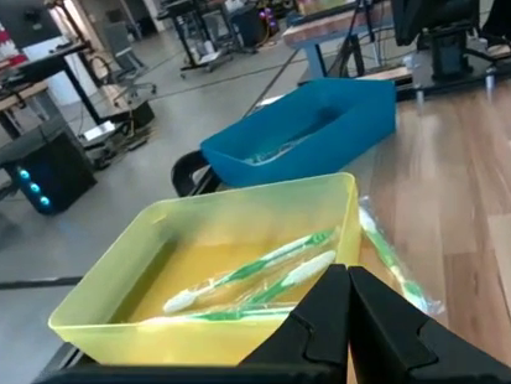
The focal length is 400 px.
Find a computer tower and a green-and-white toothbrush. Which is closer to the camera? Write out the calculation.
Computer tower: at (51, 174), depth ≈ 304.2 cm
Green-and-white toothbrush: at (317, 238), depth ≈ 41.9 cm
Depths: 41.9 < 304.2
Answer: green-and-white toothbrush
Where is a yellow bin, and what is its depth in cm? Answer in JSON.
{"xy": [197, 235], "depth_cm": 48.5}
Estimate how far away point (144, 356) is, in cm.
33.4
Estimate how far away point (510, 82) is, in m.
0.620
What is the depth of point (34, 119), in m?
3.487
